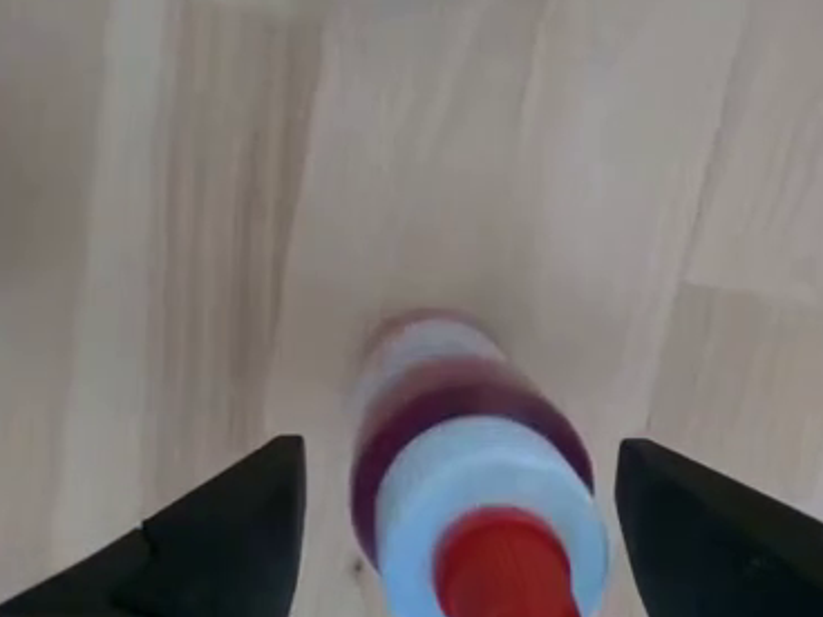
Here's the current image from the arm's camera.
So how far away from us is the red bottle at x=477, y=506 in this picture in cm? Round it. About 8 cm.
